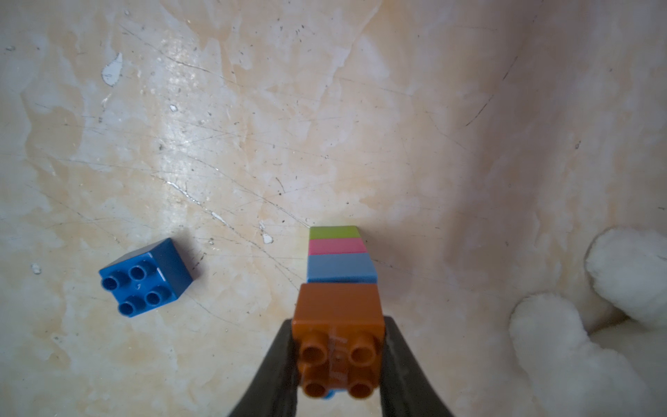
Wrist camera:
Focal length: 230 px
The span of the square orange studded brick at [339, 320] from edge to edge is 3.1 centimeters.
